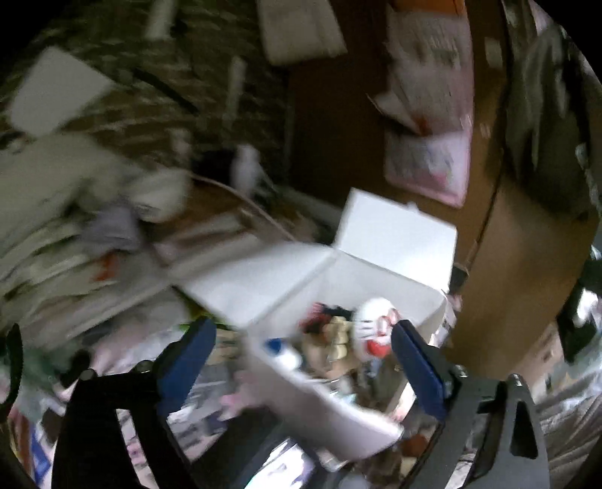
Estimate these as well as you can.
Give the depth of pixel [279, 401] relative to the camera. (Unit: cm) It's 17.1 centimeters away.
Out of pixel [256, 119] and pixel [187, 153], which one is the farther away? I think pixel [256, 119].
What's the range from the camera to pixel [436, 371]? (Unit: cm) Roughly 6.3 centimeters from the viewpoint.
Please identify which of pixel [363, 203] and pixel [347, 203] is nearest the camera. Closer: pixel [363, 203]
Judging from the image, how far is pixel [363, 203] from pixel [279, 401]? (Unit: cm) Looks like 22.0 centimeters.
